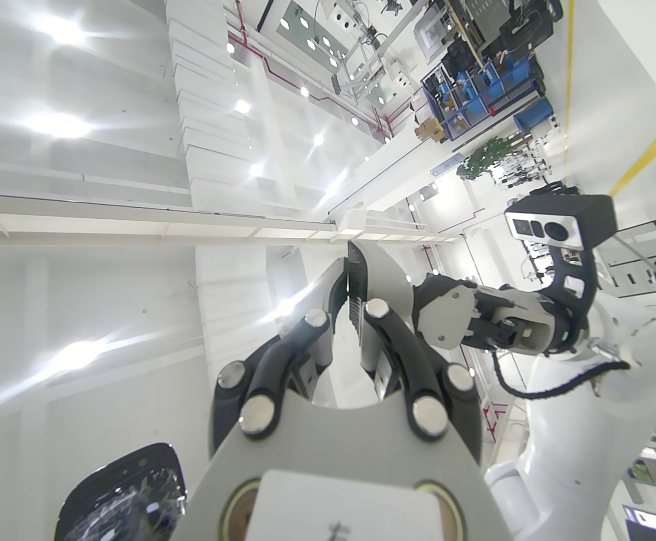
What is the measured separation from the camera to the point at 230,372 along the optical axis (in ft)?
0.234

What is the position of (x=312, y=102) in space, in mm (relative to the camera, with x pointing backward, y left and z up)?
(-6255, 960, 4153)

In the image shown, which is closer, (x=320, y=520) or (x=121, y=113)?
(x=320, y=520)

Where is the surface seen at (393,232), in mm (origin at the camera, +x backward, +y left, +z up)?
(-6739, -1356, 609)

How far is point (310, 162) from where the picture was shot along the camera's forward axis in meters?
5.936

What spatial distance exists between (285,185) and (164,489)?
5.256 m

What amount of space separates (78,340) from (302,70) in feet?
22.691

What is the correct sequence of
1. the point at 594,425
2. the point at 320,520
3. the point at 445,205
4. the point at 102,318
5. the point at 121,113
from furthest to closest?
1. the point at 445,205
2. the point at 121,113
3. the point at 102,318
4. the point at 594,425
5. the point at 320,520

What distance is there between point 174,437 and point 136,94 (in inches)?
219.14

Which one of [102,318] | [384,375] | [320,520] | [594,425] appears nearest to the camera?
[320,520]

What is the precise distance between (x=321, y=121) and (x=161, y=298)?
5.642 m

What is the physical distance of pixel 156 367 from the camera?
11.025ft

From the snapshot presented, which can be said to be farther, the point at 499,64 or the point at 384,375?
the point at 499,64

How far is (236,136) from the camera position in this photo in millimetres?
4490

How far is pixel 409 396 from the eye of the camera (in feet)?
0.201

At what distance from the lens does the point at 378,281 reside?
4.10 inches

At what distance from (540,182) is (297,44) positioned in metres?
6.579

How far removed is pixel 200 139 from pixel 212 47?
2.027 m

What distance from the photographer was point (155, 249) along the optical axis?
383.6 cm

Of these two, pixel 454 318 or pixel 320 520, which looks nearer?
pixel 320 520

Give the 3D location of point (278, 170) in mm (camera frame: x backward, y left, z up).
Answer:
(-5101, 1564, 1845)

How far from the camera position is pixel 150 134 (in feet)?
12.935

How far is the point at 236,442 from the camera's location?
0.179 feet
